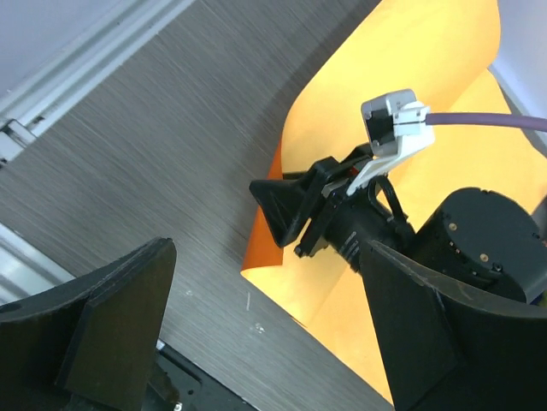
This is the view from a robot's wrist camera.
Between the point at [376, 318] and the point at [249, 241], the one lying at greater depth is the point at [249, 241].
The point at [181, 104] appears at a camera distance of 43 centimetres.
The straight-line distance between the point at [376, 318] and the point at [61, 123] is 41 centimetres.
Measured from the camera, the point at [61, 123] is 38 centimetres away.
